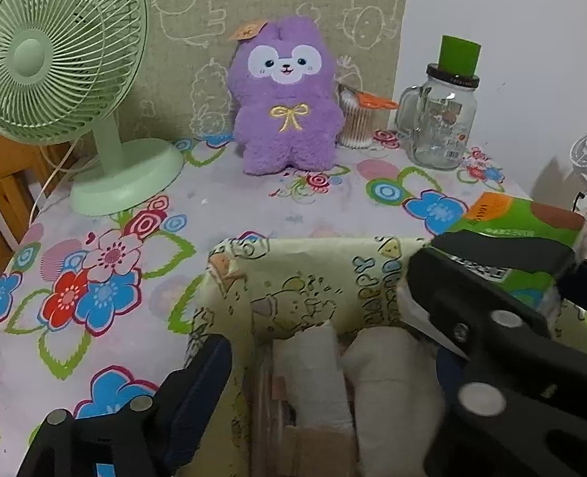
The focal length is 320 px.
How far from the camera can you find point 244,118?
35.9 centimetres

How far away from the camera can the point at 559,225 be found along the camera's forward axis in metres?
0.087

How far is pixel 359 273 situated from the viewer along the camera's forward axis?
0.529ft

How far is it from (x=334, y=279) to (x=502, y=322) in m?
0.110

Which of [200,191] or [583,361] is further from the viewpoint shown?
[200,191]

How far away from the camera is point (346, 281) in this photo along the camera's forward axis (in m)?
0.165

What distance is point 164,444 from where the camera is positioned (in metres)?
0.062

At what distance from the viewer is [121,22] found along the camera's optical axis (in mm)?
198

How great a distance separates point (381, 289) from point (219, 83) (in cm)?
40.2

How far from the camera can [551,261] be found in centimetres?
7.8

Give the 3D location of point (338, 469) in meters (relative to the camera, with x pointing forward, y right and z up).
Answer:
(0.122, 0.018, -0.109)

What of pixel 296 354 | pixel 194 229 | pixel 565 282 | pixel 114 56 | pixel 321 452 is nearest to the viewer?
pixel 565 282

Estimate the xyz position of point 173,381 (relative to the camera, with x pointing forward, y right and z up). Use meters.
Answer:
(0.082, -0.036, -0.040)

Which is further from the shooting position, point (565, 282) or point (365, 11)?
point (365, 11)

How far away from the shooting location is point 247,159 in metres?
0.377

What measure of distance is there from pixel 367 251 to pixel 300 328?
0.220ft

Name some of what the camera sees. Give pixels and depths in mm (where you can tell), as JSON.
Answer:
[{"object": "floral tablecloth", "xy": [83, 275], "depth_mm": 265}, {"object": "cotton swab holder", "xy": [355, 124], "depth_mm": 417}, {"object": "purple plush bunny", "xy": [284, 98], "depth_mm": 345}, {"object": "rolled white towel", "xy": [324, 375], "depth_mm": 153}, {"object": "pale yellow fabric storage box", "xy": [308, 265], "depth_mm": 159}, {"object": "green desk fan", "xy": [57, 61]}]

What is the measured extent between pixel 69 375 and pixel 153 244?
5.92 inches
